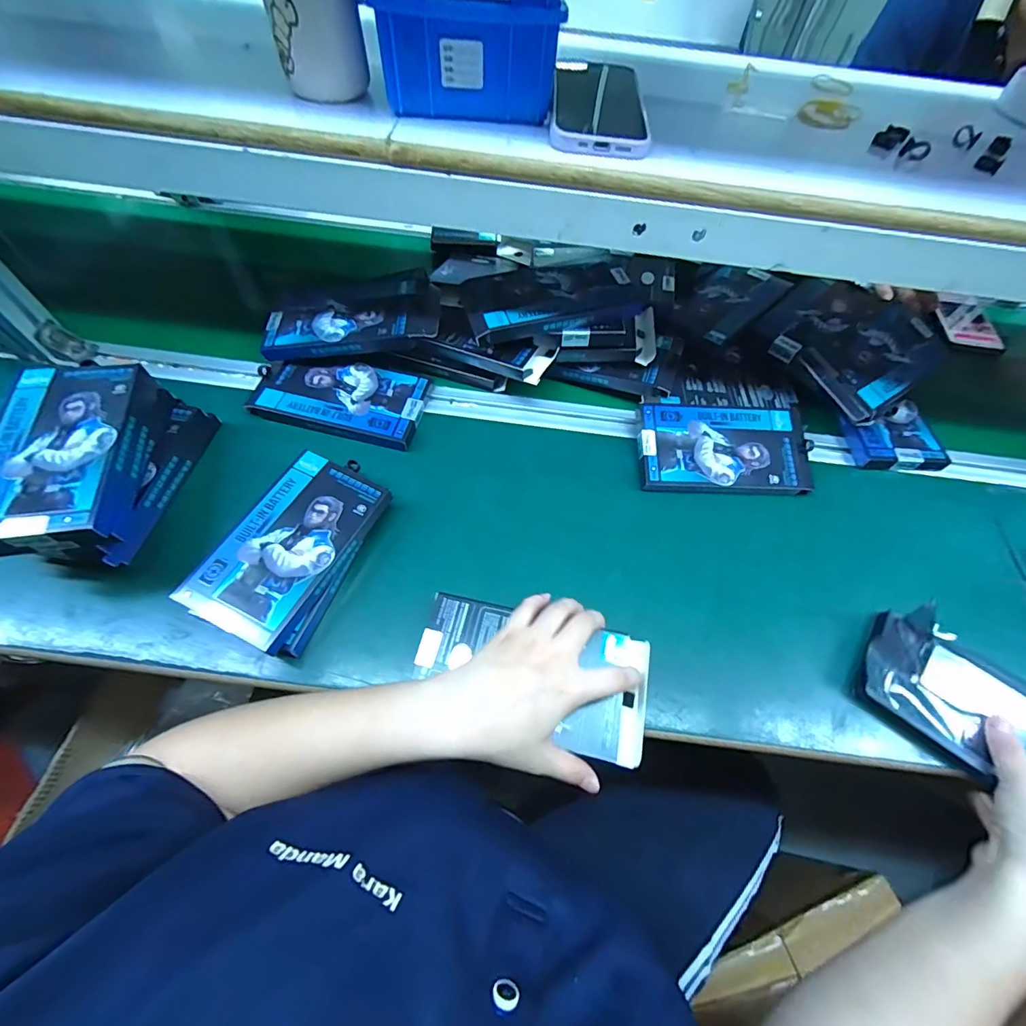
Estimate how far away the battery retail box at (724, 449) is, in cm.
48.0
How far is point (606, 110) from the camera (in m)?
0.356
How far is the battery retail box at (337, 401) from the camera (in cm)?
49.6
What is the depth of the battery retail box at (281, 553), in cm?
38.5
